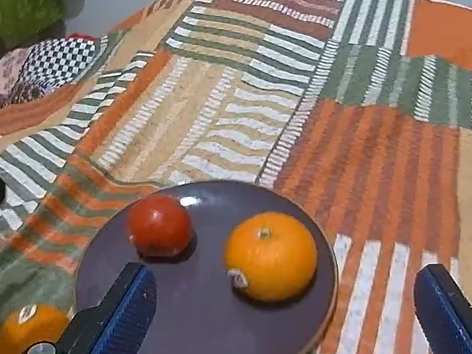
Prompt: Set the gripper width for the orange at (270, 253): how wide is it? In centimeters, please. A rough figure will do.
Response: ~6 cm

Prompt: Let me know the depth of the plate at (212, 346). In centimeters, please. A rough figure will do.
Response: ~25 cm

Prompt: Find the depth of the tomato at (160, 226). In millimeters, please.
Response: ~290 mm

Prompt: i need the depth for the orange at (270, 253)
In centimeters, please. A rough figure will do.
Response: ~26 cm

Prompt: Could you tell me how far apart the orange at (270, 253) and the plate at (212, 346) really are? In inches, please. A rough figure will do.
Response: ~3 in

